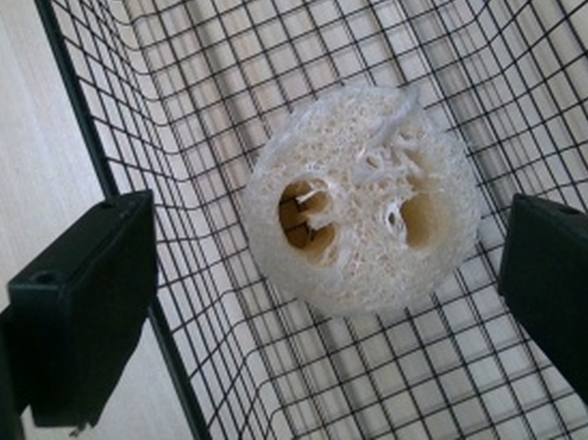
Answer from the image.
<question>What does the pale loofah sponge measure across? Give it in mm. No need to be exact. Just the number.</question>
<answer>58</answer>
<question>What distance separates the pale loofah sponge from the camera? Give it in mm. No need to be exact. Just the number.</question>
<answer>122</answer>
